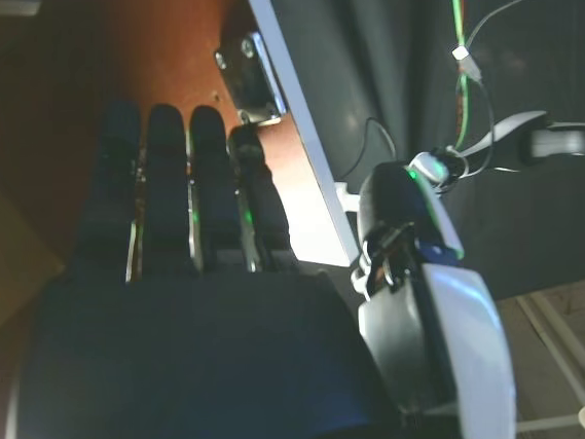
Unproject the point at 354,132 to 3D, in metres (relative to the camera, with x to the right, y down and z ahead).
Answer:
(0.156, -0.221, 0.845)

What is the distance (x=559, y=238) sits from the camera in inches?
40.42

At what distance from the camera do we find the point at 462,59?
0.408m

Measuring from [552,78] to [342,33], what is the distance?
1.651 feet

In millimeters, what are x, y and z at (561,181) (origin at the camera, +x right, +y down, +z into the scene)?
(781, -111, 941)

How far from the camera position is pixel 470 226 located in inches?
39.55

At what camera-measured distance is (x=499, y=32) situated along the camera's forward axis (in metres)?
0.725

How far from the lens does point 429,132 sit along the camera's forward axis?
0.840m

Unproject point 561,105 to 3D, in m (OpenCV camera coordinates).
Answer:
(0.651, -0.277, 0.786)

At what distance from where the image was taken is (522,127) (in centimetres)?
53.7

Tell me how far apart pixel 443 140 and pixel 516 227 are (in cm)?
41.6

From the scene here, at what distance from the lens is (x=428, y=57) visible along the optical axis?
76.9 centimetres

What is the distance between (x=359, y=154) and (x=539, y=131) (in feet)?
1.306

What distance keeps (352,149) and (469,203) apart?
40.2cm

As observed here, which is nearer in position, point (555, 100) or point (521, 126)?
point (521, 126)

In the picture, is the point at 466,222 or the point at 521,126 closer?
the point at 521,126

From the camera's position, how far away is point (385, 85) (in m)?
0.794

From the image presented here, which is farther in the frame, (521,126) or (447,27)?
(447,27)

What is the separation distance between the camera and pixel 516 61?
2.457 feet

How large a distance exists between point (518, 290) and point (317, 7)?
1095 mm

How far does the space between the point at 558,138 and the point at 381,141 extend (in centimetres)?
39.3
